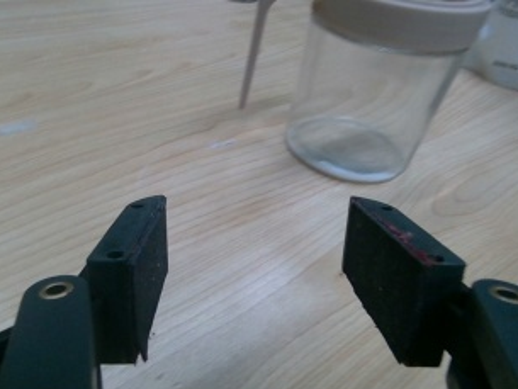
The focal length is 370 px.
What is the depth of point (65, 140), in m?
0.22
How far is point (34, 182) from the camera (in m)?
0.19
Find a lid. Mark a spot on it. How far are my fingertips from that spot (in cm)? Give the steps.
Where the fingertips would meet: pixel (252, 228), depth ≈ 11.4 cm
Lid: pixel (420, 26), depth ≈ 15.1 cm
Forward = object depth - fingertip depth = 15.1 - 11.4 = 3.7 cm
Right of the fingertips ≈ 7.3 cm
Down from the fingertips ≈ -8.1 cm
Total distance = √(forward² + right² + down²) = √(3.7² + 7.3² + (-8.1)²) = 11.5 cm
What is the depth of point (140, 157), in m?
0.21
